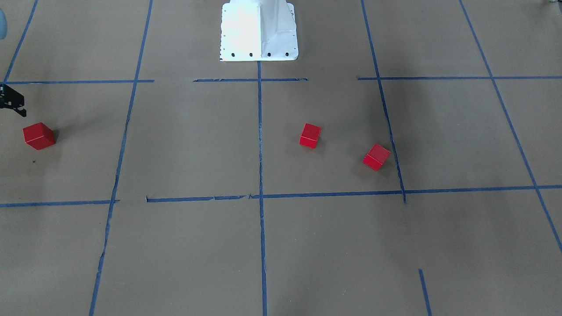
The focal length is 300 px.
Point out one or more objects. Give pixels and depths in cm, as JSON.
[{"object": "red block", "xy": [310, 136], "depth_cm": 86.3}, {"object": "white central pedestal column", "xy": [251, 30], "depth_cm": 99.6}]
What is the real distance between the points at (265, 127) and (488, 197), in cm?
67.3
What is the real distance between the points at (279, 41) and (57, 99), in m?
0.730
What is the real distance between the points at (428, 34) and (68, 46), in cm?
126.4
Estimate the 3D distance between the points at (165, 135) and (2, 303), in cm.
54.4
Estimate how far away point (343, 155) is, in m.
0.900
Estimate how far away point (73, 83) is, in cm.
96.1
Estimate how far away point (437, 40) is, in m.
1.113
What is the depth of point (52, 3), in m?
1.093
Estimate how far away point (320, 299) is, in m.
0.733
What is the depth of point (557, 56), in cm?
111.4
